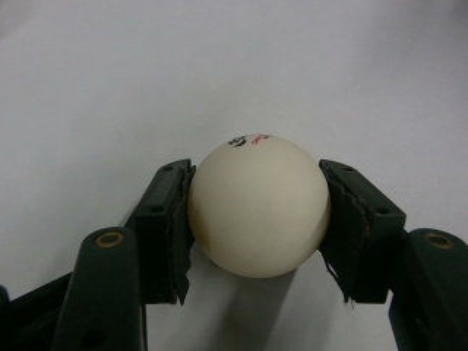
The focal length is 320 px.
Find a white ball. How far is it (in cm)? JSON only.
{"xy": [258, 192], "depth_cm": 6.6}
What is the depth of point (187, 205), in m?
0.081
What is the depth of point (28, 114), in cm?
12.8
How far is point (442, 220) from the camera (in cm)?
12.4
